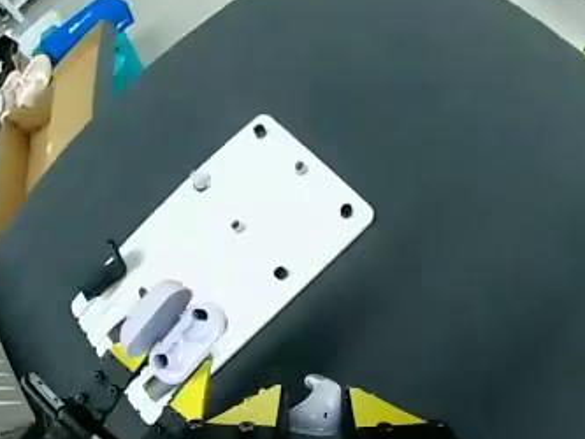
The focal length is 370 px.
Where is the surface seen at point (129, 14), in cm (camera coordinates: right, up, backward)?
(-60.0, 75.3, -111.0)

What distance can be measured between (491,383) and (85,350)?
0.412m

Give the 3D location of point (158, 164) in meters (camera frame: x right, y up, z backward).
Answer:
(-0.148, 0.063, -0.389)

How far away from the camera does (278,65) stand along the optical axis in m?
0.404

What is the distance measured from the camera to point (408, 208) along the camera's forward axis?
334 millimetres

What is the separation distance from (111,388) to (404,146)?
32.4 centimetres

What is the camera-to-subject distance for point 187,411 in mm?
174

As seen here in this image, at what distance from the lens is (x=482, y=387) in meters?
0.275

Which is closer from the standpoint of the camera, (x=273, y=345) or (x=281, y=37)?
(x=273, y=345)

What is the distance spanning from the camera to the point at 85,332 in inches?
13.65

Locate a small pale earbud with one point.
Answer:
(313, 406)

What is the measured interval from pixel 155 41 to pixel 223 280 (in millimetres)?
1596

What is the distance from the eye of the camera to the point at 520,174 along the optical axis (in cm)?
32.7

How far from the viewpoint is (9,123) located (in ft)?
2.318

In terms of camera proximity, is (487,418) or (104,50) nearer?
(487,418)

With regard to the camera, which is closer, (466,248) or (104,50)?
(466,248)

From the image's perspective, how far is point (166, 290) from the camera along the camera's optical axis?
166 mm

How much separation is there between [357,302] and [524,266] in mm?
167
